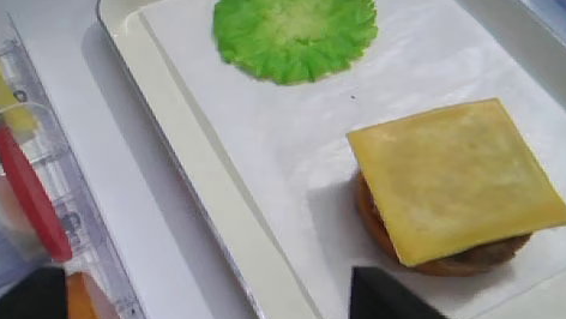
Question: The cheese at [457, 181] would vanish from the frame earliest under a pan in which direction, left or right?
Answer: left

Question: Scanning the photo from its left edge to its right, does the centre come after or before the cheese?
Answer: before

